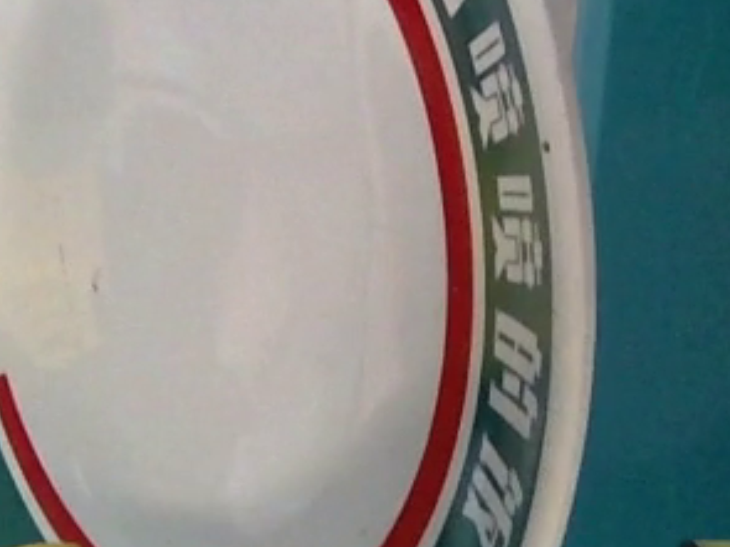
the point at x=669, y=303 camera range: 0.278 meters
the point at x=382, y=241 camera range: 0.127 meters
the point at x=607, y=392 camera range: 0.253 meters
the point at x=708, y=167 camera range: 0.303 meters
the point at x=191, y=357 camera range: 0.169 meters
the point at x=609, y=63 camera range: 0.281 meters
